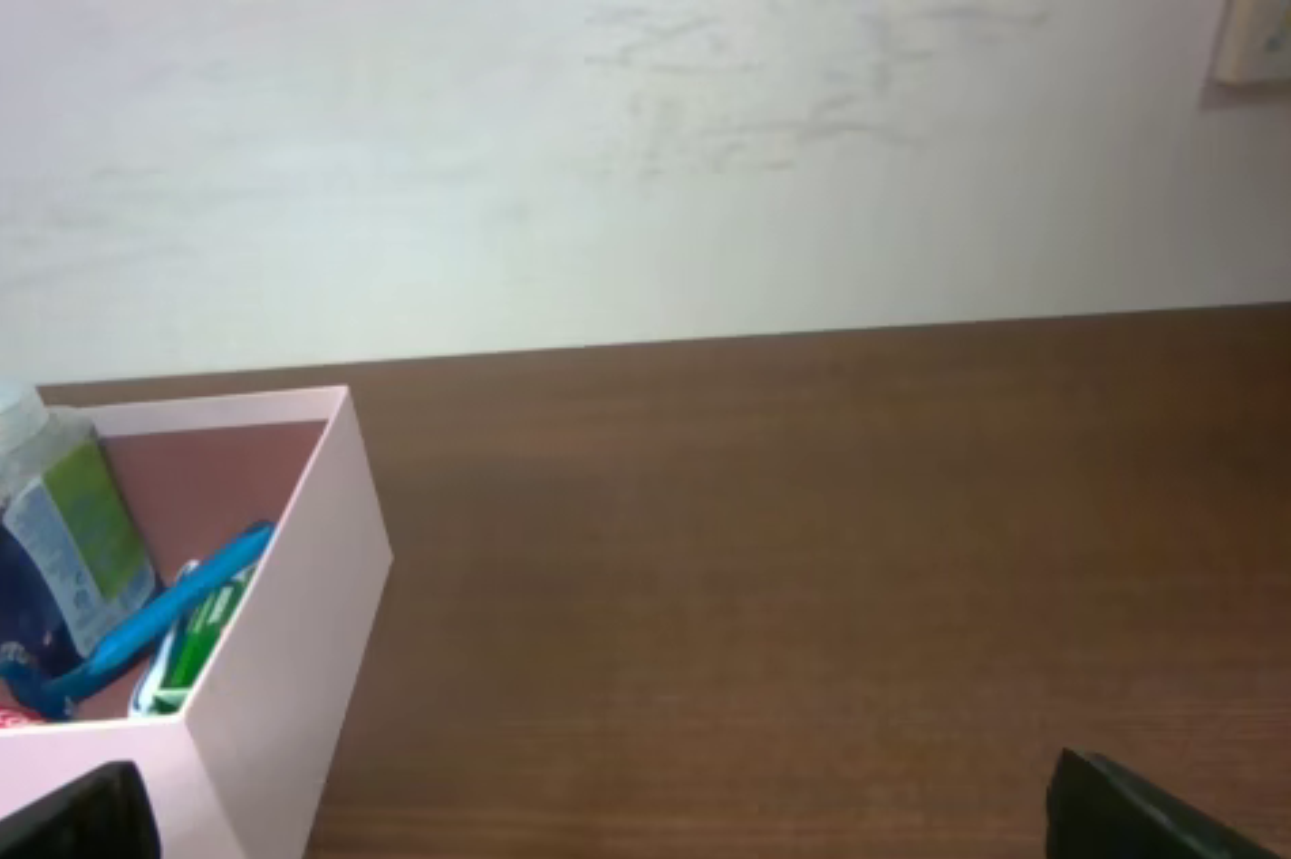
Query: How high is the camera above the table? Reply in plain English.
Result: The camera is 24.7 cm above the table.
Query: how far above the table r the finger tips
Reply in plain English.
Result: The fingertips are 16.7 cm off the table.
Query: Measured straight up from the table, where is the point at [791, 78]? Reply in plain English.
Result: Measured up from the table, the point at [791, 78] is at 16.5 cm.
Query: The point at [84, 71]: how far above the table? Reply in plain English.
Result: Measured up from the table, the point at [84, 71] is at 20.7 cm.
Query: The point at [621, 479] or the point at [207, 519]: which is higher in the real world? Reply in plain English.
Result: The one that's higher is the point at [207, 519].
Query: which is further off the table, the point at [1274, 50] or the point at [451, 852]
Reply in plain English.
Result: The one that's higher is the point at [1274, 50].
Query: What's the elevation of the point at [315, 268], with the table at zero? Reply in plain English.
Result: Measured up from the table, the point at [315, 268] is at 7.0 cm.
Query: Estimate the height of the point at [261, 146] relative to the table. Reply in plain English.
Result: Measured up from the table, the point at [261, 146] is at 15.3 cm.
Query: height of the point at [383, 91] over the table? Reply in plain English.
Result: The point at [383, 91] is 17.8 cm above the table.
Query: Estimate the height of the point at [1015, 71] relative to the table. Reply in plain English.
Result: The point at [1015, 71] is 15.8 cm above the table.
